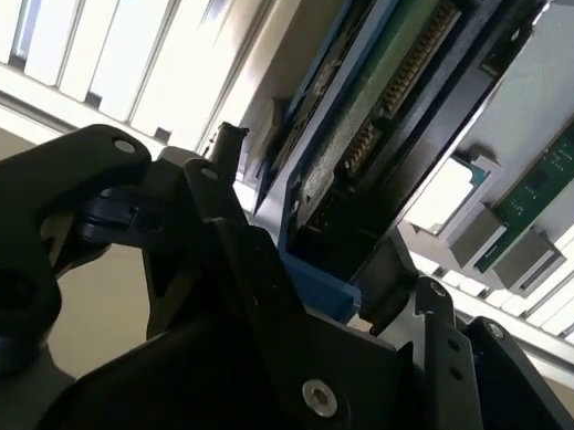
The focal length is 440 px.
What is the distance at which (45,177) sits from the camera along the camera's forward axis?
0.078 m

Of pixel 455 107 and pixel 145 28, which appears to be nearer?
pixel 455 107

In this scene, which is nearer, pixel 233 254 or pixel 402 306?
pixel 233 254

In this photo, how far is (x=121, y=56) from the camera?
222 mm

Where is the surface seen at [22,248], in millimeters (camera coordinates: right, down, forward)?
(-39, 5, 63)

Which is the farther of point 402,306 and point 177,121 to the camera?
point 177,121

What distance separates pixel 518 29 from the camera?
2.81 inches

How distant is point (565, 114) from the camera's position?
228mm

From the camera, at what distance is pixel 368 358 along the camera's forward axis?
0.084 m

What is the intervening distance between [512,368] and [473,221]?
0.173 metres

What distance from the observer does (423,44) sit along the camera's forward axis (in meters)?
0.075

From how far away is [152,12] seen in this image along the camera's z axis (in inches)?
8.31

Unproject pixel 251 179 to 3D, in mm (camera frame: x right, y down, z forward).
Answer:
(-20, -20, 247)

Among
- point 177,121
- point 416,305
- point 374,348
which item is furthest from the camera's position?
point 177,121

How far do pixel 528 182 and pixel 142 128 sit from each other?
0.711ft

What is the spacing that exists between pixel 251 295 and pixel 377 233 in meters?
0.033

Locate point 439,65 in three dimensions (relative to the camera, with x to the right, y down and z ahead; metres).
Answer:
(0.027, -0.026, 0.076)

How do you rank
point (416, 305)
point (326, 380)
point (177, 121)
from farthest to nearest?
point (177, 121) → point (416, 305) → point (326, 380)

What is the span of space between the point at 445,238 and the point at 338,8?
14.3 cm

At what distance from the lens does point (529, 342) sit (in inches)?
12.99

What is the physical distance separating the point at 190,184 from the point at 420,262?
220mm

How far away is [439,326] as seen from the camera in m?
0.095

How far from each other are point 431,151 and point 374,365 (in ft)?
0.137
